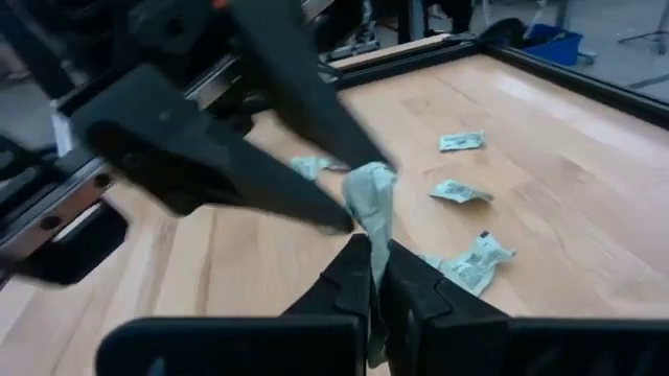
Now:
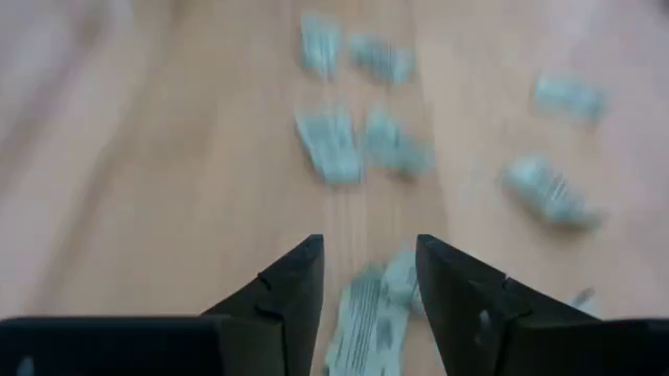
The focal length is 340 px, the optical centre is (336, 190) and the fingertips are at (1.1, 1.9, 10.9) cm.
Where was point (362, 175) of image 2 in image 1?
[349, 224]
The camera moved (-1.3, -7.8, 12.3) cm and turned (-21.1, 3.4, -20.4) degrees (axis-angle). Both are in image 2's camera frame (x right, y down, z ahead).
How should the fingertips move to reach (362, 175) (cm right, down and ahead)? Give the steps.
Same point in image 1: (349, 224)
Lens distortion: small
Corrected for the turn = (349, 224) rotated by (21.1, -3.4, 20.4) degrees = (339, 98)
Disparity in y = 98 - 175 = -77 px
Pixels from centre = 98 - 190 = -92 px
Depth = (focal length * move down - pixels from centre * move ahead) / disparity = (340 * (-7.8) - (-92) * 12.3) / (-77) = (-2652 - (-1131.6)) / (-77) = -1520.4 / (-77) = 19.7 cm
Right of the camera = (x - centre x) * depth / focal length = (362 - 336) * 19.7 / 340 = 1.5 cm
Down from the camera = (y - centre y) * depth / focal length = (175 - 190) * 19.7 / 340 = -0.9 cm
Offset = (right, down, depth) - fingertips = (1.5, -0.9, 19.7) - (1.1, 1.9, 10.9) = (0.4, -2.8, 8.8) cm
Between the fingers? no
